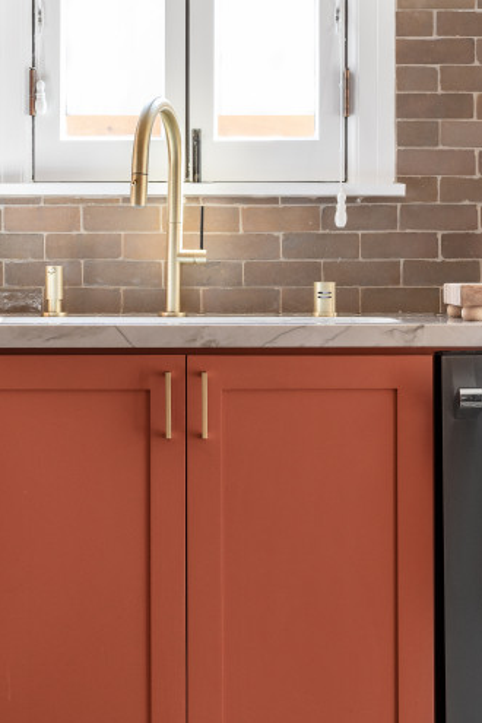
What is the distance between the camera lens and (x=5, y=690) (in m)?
2.27

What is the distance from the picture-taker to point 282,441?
2.25 metres

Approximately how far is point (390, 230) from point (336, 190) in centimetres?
16

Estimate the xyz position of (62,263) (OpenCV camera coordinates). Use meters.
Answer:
(-0.40, -0.22, 2.80)

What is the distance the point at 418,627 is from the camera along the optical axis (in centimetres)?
229

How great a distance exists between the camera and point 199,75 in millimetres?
2821

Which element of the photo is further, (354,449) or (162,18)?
(162,18)

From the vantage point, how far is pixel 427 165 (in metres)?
2.82

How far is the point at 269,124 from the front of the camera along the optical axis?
2.85 meters

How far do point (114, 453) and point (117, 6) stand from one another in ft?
3.73

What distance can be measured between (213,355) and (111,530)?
0.36 m

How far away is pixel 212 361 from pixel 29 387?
33 centimetres

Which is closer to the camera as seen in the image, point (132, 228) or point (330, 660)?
point (330, 660)

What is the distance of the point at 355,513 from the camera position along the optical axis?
2.27 m

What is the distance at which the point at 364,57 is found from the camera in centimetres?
281

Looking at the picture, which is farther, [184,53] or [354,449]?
[184,53]

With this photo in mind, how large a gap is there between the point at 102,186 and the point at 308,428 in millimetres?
871

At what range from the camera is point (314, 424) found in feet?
7.38

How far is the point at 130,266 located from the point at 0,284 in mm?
297

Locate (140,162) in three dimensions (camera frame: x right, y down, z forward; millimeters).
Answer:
(-200, -397, 2471)

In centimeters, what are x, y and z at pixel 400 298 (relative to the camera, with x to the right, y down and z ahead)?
(36, -14, 283)
